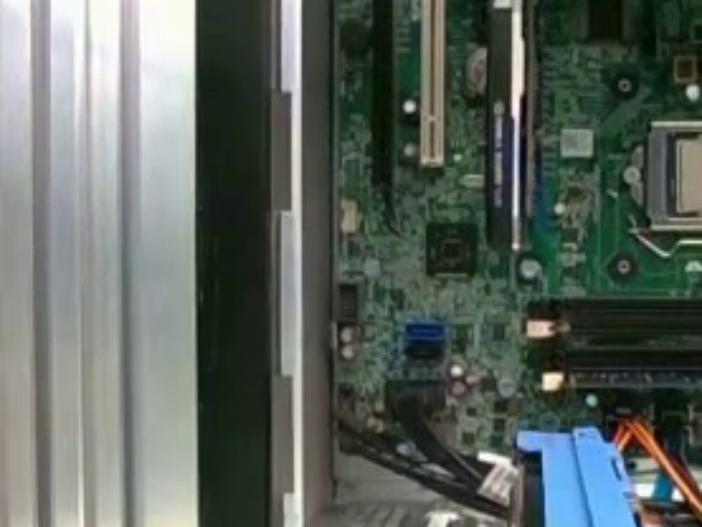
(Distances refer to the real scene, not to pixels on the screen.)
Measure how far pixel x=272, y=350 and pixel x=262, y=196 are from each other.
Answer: 0.04 meters
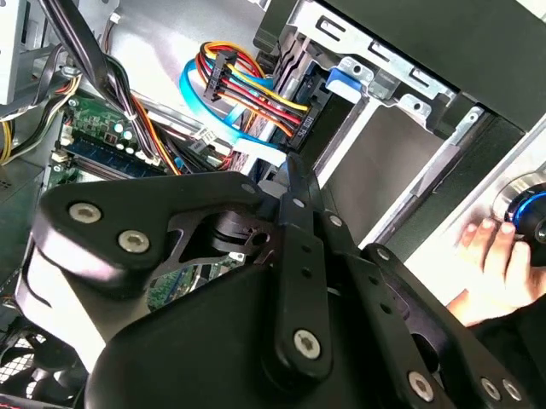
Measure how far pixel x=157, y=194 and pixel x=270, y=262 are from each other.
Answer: 0.04 meters
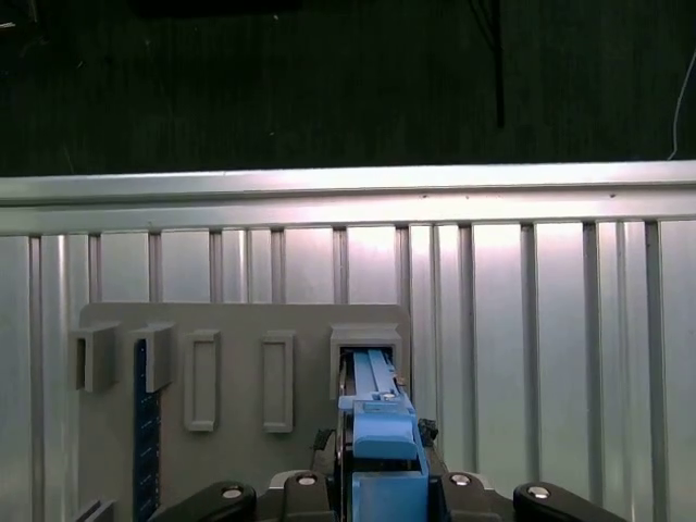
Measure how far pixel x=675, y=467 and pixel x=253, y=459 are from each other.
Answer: 0.27 meters
